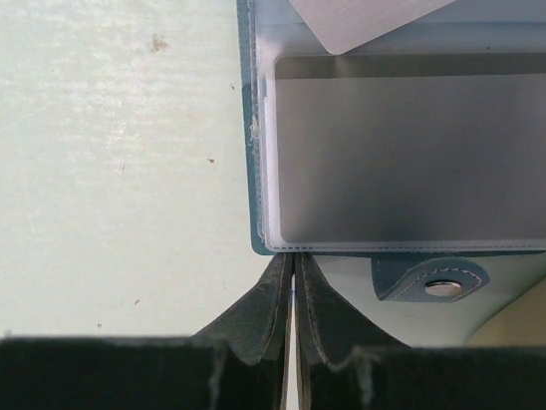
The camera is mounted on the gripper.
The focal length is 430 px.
[request] Report the depth value at the surface at (182, 136). Give it in m. Number only.
[reply] 0.132
[request] How much distance separates the camera from the surface at (139, 330)? Give it in m. Number only.
[reply] 0.173
[request] Length of the straight line joining the surface at (249, 209) and the surface at (139, 330)? Give it in m. Number only.
[reply] 0.072
[request] The surface at (323, 70) is how far from the camera? Give it in m. Number only.
[reply] 0.106
[request] Which of the surface at (249, 209) and the surface at (251, 72) is the camera farther from?
[reply] surface at (249, 209)
[request] Camera-to-surface at (488, 70) range? Give it in m. Number only.
[reply] 0.103
